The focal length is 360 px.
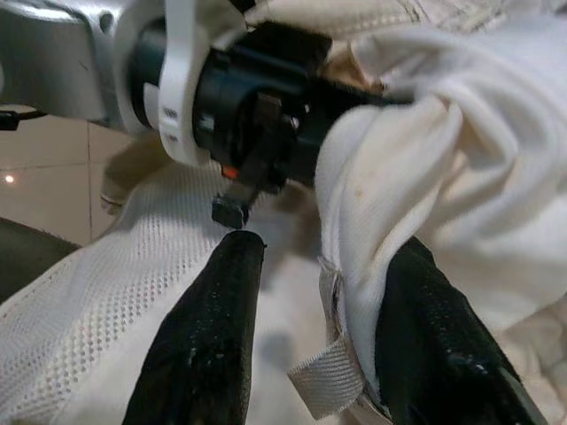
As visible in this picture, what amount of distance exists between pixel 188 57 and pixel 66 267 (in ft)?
0.446

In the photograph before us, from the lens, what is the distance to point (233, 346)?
0.201ft

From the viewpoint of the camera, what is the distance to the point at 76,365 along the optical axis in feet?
0.508

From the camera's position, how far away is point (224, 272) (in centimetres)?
7.5

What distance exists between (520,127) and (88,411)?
0.597 ft

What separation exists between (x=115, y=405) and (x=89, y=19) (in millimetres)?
147

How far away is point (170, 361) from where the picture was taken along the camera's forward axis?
0.190 feet

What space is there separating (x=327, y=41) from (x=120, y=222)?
0.145 metres

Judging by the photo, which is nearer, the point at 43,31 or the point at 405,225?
the point at 405,225

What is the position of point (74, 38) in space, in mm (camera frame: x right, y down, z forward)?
(-67, -55, 117)

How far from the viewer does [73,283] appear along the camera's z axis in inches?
7.07

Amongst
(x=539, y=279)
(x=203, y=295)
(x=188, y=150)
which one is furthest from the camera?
(x=188, y=150)

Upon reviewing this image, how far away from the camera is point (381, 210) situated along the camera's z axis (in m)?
0.078

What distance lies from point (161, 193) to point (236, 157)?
0.318ft

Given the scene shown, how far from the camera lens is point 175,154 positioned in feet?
0.450

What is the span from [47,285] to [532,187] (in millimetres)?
208

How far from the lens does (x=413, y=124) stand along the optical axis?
0.292 feet

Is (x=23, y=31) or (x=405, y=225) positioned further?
(x=23, y=31)

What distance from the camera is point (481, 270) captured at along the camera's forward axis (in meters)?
0.101

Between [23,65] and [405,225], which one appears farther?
[23,65]

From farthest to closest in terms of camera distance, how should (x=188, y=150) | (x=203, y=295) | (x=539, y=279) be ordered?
1. (x=188, y=150)
2. (x=539, y=279)
3. (x=203, y=295)

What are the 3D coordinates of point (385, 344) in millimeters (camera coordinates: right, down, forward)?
(20, 27, 70)

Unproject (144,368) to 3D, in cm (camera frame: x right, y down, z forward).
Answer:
(-2.3, 2.7, 6.0)
